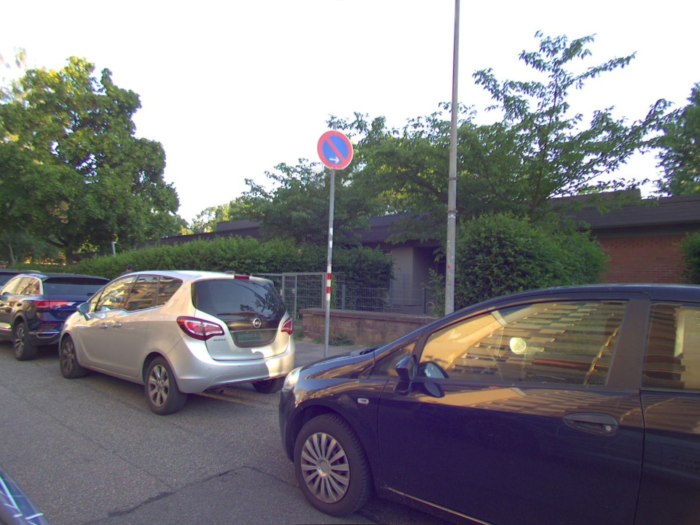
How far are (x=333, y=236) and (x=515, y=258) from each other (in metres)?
10.7

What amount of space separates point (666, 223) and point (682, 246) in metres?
0.87

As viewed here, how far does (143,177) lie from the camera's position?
24.1 m

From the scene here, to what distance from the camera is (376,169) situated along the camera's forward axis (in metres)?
12.7

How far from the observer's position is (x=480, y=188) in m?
10.8

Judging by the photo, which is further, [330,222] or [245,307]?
[330,222]

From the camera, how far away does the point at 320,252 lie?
14.8 m

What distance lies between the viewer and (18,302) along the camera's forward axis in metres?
7.94

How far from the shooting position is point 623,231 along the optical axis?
15242 millimetres

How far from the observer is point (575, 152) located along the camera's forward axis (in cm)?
991

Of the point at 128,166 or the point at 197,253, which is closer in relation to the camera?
the point at 197,253

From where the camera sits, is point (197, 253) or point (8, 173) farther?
point (8, 173)

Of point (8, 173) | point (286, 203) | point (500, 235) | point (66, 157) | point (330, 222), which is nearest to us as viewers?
point (500, 235)

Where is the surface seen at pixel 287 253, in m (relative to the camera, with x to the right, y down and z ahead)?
(-1.97, -0.29, 13.73)

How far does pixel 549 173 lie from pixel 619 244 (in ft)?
21.5

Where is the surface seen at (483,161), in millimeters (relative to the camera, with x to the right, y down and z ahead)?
(2737, -2025, 8999)

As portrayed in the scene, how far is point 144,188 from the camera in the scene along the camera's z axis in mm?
24932

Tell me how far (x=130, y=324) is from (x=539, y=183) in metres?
8.57

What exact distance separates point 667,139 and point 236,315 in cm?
991

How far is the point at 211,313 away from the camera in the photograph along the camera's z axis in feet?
15.3

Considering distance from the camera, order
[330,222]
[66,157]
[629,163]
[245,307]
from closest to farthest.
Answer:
[245,307], [629,163], [330,222], [66,157]

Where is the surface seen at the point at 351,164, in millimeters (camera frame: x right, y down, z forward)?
(18, -1433, 6579)

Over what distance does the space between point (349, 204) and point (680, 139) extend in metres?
9.24
